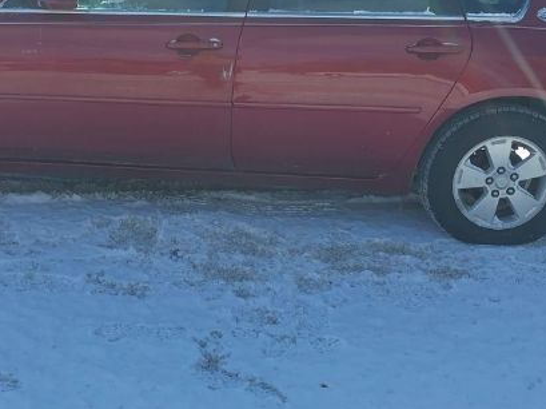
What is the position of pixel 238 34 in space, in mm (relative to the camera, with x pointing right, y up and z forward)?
(-160, 782, 4316)

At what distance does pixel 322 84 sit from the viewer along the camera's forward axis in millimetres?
4335

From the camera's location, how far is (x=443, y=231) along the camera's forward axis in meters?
4.70

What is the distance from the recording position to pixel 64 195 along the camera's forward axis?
487 centimetres

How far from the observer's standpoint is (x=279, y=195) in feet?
16.7

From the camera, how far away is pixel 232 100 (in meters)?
4.34

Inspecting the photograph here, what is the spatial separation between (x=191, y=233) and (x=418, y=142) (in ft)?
3.76

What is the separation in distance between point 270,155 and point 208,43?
1.97 ft

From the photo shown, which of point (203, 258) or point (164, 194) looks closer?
point (203, 258)

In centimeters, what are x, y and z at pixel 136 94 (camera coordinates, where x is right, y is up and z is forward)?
(-63, 51, 434)

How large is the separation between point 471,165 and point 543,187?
355 millimetres

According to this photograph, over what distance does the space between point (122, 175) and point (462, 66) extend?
1.68 metres

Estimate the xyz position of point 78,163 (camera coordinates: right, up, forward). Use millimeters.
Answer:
(-935, 195, 4498)

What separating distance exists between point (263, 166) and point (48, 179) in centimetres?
108

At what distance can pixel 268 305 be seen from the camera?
152 inches

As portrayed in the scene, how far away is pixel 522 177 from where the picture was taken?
4.51m

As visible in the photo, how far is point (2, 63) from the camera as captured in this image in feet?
14.1

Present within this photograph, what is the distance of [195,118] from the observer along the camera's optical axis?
4.37 m

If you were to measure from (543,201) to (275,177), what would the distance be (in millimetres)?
1262
